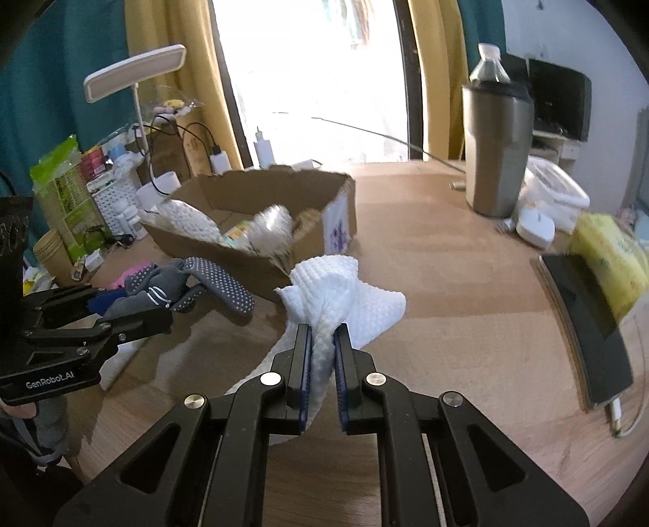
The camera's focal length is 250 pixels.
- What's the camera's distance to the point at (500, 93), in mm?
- 152mm
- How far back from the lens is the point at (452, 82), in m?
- 0.630m
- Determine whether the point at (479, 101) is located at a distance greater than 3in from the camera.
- yes
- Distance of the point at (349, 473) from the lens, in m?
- 0.107m
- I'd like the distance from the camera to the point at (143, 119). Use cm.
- 39.4cm
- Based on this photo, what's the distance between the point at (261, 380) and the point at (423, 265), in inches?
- 7.4in
